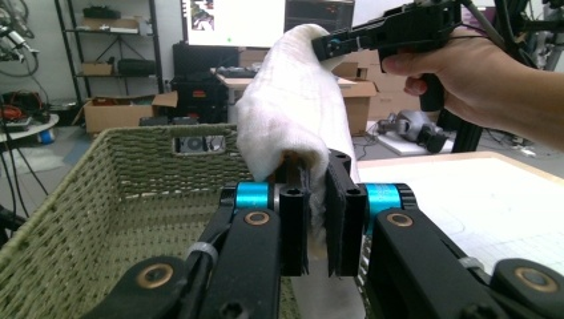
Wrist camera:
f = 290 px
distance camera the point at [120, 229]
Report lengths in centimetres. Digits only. 38.5
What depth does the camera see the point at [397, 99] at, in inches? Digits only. 124.1
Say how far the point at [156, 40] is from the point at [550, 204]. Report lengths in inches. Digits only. 112.7
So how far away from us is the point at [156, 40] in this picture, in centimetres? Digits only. 258.1
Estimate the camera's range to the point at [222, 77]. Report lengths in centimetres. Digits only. 165.6
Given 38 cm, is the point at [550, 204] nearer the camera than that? No
